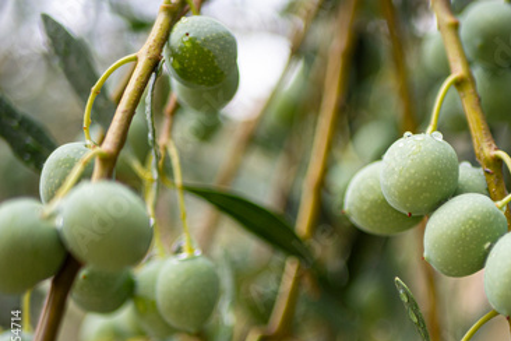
Depth check: which is nearer the camera, the unripe olive seen at <105, 225> or the green leaf seen at <256, 220>?
The unripe olive.
From this photo, how wide is the unripe olive seen at <105, 225>?
About 0.8 inches.
